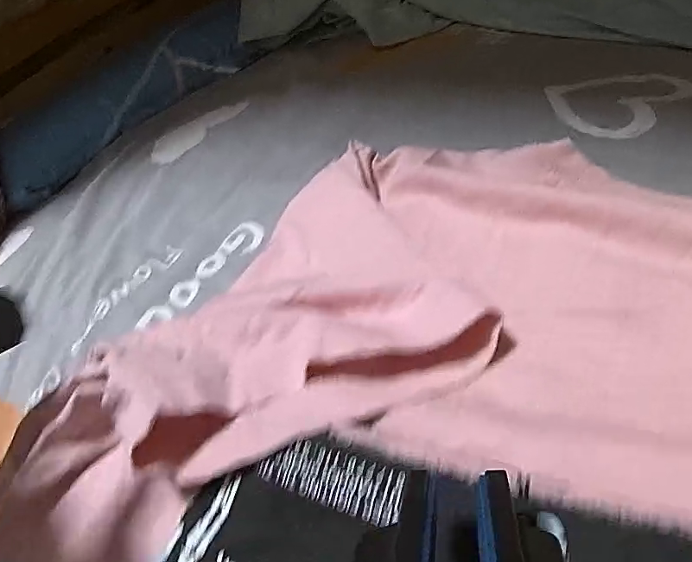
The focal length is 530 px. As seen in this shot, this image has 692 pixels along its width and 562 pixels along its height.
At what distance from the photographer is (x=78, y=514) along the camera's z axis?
18.8 centimetres

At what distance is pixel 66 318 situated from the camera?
0.332 m

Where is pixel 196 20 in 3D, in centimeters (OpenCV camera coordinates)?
(-24.4, -39.9, 72.6)

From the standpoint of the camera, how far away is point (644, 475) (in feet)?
0.430

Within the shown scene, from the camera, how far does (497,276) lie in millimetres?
222

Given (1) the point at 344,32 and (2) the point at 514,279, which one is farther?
(1) the point at 344,32

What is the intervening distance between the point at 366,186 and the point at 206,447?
0.169 meters

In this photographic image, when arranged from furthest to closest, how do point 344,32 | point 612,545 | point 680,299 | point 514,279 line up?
point 344,32
point 514,279
point 680,299
point 612,545

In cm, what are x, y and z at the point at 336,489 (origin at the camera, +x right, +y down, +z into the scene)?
(-0.5, 6.8, 16.6)

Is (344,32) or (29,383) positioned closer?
(29,383)

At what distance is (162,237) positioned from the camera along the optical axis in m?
0.366

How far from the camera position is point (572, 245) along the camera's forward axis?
0.729 feet

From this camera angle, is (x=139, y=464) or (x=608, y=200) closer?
(x=139, y=464)

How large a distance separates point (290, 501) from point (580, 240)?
0.165 meters

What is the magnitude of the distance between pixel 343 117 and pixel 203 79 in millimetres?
380

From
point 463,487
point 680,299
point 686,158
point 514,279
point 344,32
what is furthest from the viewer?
point 344,32

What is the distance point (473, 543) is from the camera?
0.134 meters

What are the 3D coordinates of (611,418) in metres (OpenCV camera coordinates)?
(0.085, 0.043, 0.151)

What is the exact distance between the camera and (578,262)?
212 millimetres

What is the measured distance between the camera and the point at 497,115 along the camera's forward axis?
364mm

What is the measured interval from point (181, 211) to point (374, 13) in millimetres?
387

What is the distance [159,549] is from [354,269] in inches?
5.69

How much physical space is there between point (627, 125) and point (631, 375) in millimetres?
223
